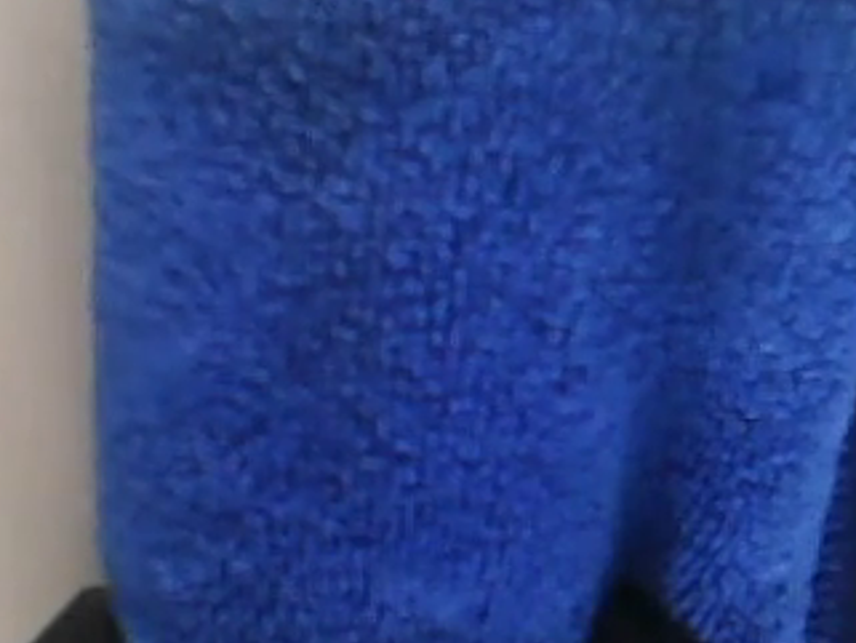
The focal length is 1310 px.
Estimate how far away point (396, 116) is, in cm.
9.1
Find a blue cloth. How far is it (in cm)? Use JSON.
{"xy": [489, 188], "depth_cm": 9.4}
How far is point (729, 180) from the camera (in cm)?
10.1
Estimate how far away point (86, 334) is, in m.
0.122
